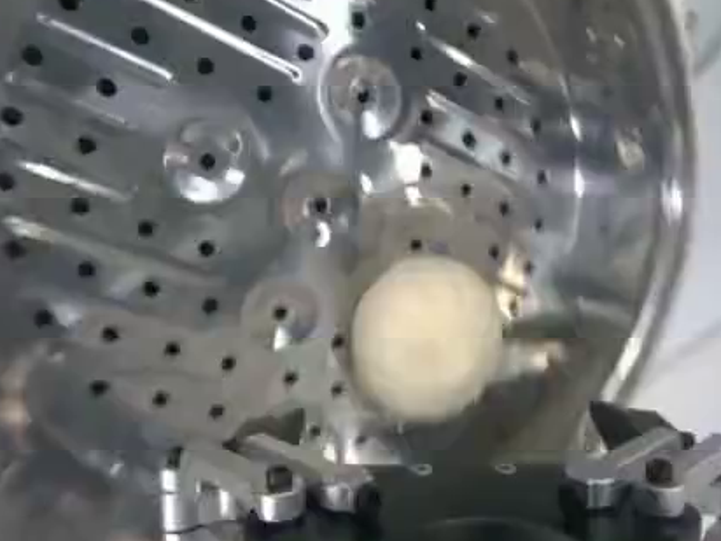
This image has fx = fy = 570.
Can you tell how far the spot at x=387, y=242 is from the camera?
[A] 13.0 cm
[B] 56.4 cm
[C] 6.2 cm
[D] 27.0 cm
D
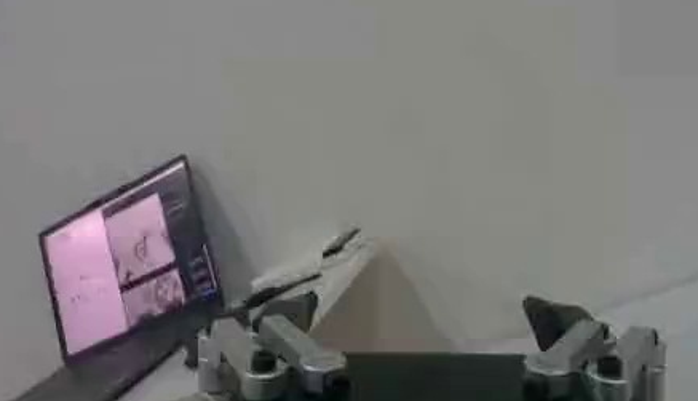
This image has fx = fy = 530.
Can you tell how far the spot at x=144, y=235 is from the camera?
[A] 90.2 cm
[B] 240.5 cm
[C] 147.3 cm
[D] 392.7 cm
A
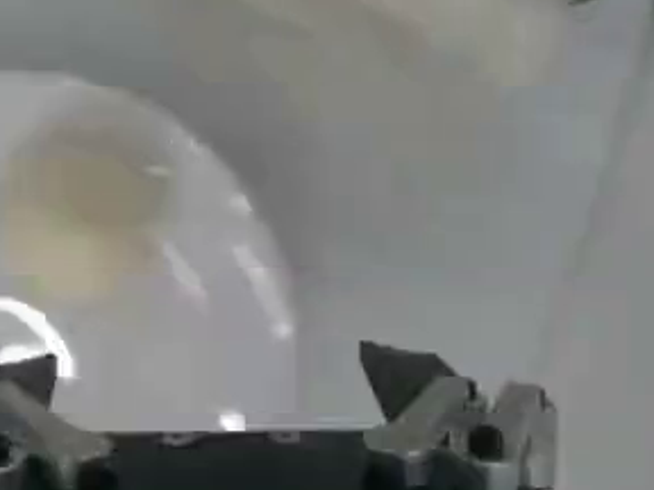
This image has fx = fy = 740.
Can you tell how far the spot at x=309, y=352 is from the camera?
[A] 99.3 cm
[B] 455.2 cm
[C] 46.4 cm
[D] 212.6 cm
C
